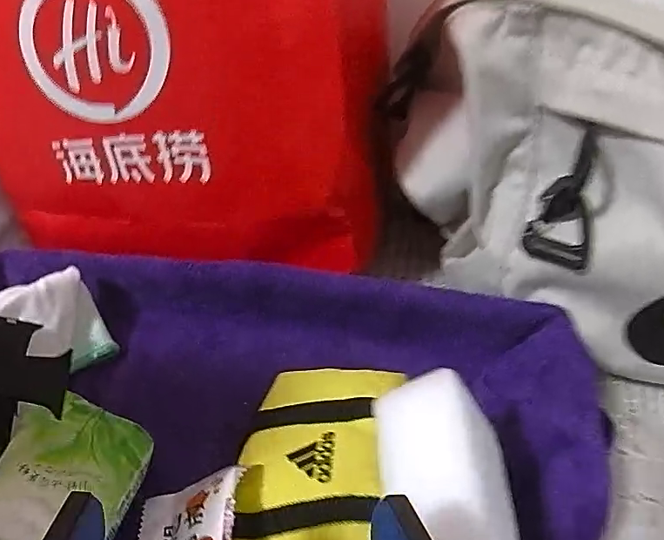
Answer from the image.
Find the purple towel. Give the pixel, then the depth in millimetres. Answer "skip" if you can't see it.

<315, 332>, 269 millimeters

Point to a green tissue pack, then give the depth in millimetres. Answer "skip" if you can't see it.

<63, 471>, 177 millimeters

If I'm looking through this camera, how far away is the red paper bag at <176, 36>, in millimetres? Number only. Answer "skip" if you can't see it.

211

